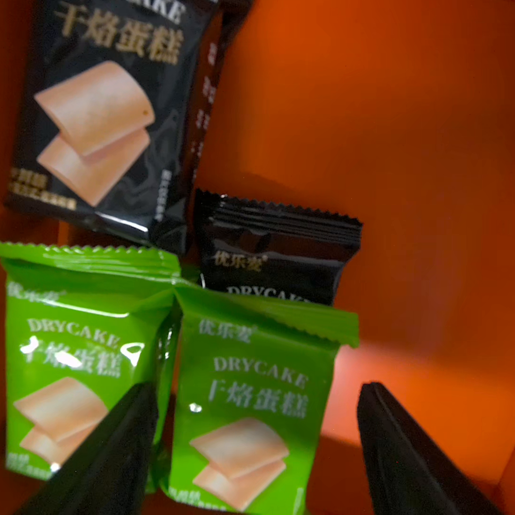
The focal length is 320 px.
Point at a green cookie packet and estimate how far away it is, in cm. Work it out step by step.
Position in the image: (260, 346)
Endpoints: (176, 395), (323, 414)
Size in pixels = √((323 - 176)² + (414 - 395)²) = 148 px
Physical size ≈ 4.5 cm
Depth = focal length × physical size / size in pixels = 320 × 4.5 / 148 = 9.7 cm
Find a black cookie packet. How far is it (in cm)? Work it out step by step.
Position in the image: (273, 249)
Endpoints: (197, 238), (345, 263)
Size in pixels = √((345 - 197)² + (263 - 238)²) = 150 px
Physical size ≈ 5.0 cm
Depth = focal length × physical size / size in pixels = 320 × 5.0 / 150 = 10.7 cm
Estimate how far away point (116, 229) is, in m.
0.095
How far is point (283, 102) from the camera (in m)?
0.108
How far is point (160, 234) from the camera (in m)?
0.095
